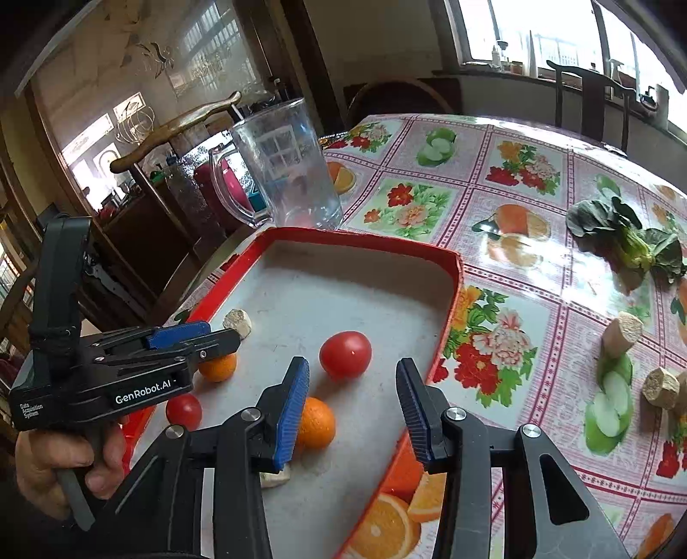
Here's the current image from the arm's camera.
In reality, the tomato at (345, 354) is 0.034 m wide.
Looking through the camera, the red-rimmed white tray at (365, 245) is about 0.227 m away.
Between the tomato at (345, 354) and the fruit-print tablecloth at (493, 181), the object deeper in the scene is the fruit-print tablecloth.
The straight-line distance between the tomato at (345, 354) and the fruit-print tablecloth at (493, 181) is 0.261 m.
